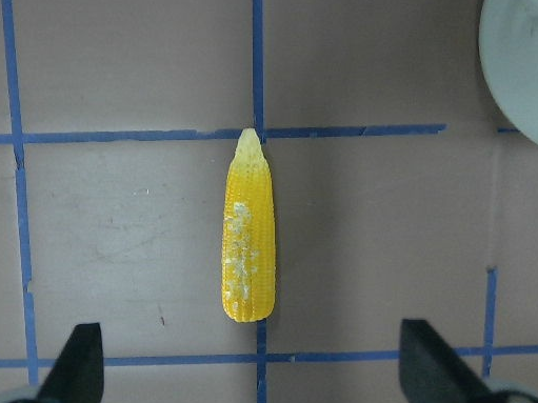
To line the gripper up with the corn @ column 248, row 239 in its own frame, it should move 2.0 cm right and 3.6 cm down.
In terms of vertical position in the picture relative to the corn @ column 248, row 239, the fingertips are further down.
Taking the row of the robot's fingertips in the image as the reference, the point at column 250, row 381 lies below it.
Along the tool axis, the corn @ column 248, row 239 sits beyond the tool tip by 23.9 cm.
